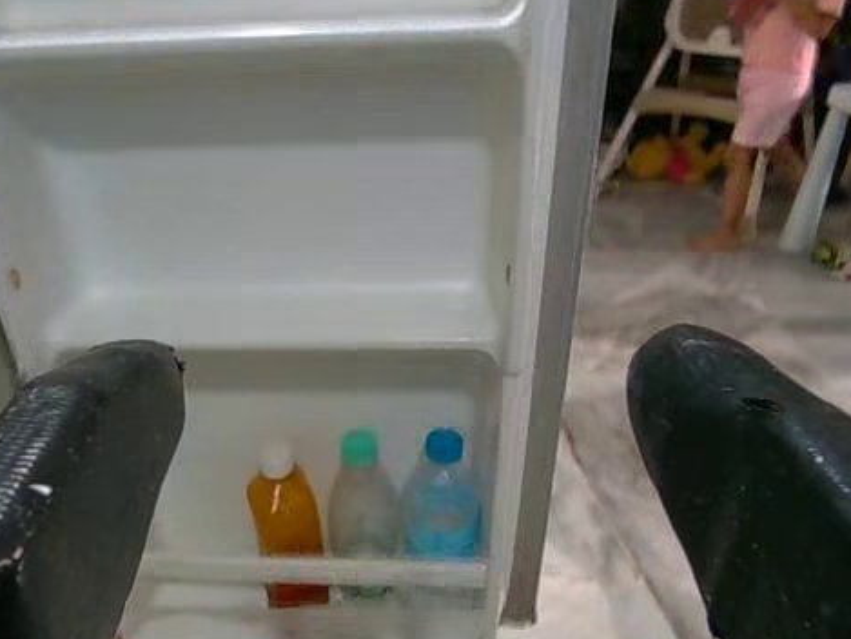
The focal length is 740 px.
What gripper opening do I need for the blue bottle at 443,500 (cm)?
5.9 cm
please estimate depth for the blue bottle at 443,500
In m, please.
0.594 m
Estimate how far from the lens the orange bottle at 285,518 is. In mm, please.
622 mm
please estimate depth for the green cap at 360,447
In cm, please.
59.1 cm
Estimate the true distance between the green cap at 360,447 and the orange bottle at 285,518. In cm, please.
9.5 cm
